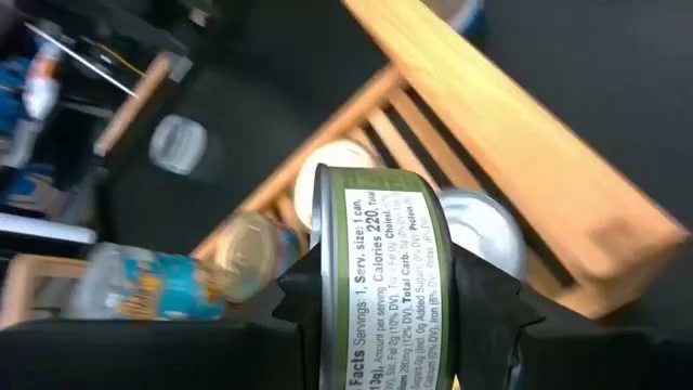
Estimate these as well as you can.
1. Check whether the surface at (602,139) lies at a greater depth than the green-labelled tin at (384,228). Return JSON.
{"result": true}
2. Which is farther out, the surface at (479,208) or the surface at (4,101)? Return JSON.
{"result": "surface at (4,101)"}
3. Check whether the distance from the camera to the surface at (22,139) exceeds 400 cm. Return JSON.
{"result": false}
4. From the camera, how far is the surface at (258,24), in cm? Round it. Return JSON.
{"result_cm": 54}
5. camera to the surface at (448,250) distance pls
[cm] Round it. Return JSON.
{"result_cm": 9}
